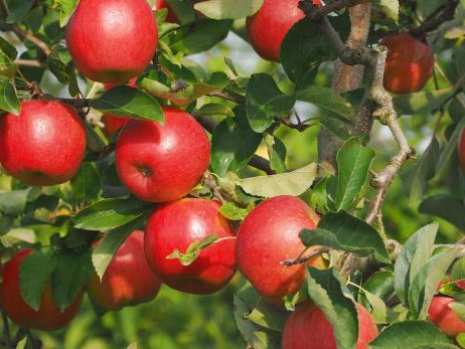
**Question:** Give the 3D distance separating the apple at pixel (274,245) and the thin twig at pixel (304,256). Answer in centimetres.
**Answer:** A string stretched from the apple at pixel (274,245) to the thin twig at pixel (304,256) would measure 3.7 centimetres.

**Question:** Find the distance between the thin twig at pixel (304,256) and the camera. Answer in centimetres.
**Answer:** The z-distance from the camera to the thin twig at pixel (304,256) is 94.9 centimetres.

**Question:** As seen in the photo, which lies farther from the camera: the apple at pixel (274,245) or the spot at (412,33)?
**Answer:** Of the apple at pixel (274,245) and the spot at (412,33), the more remote from the camera is the spot at (412,33).

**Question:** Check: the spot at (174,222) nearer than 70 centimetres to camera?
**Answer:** no

